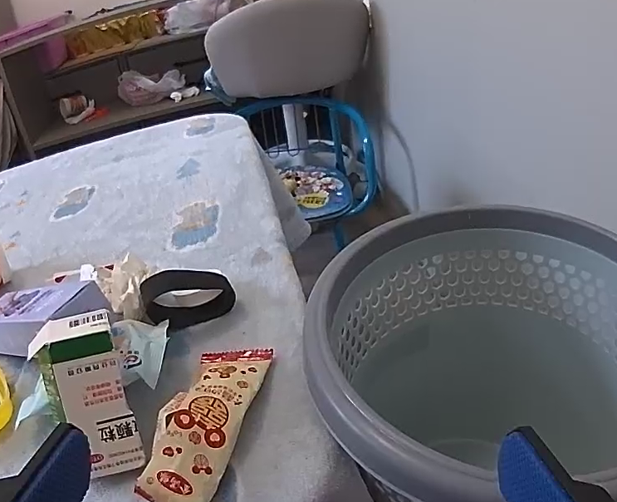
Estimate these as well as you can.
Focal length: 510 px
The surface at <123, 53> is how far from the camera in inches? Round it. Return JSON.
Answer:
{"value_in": 62}
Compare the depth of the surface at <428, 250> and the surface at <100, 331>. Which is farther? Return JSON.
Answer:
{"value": "surface at <428, 250>"}
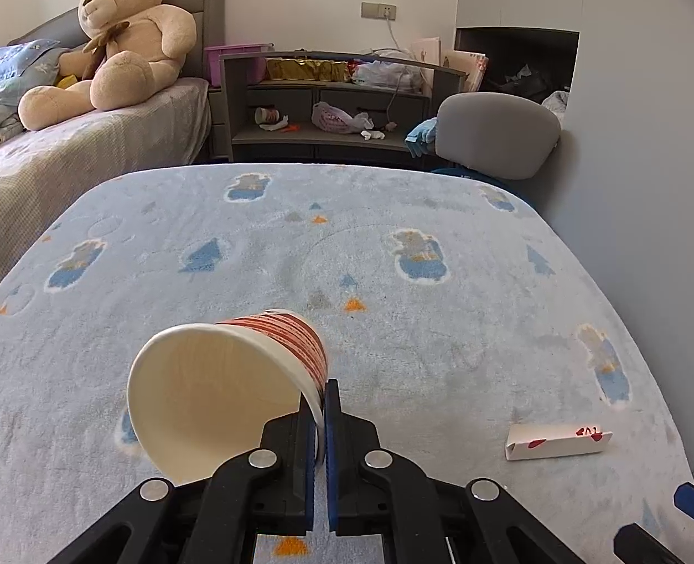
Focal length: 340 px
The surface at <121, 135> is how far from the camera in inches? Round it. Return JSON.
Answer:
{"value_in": 26}
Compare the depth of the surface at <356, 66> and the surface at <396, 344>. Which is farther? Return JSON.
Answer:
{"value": "surface at <356, 66>"}
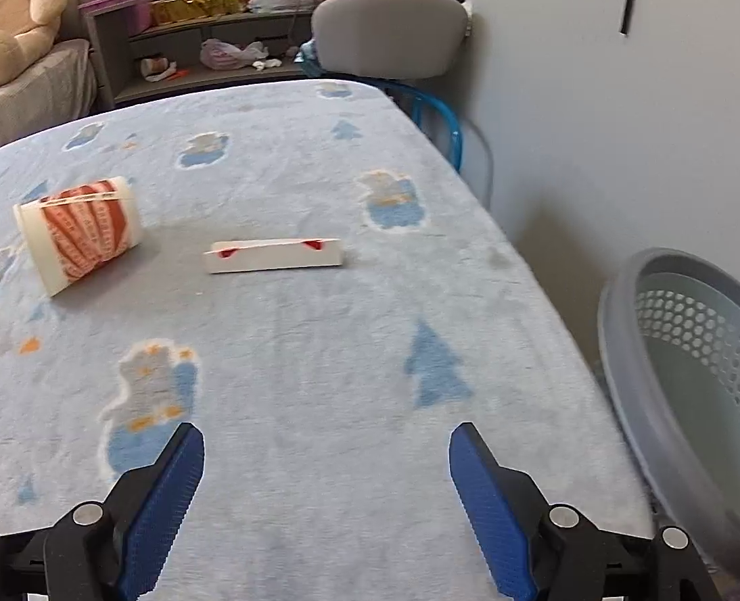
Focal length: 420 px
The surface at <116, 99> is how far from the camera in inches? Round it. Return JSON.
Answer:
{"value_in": 39}
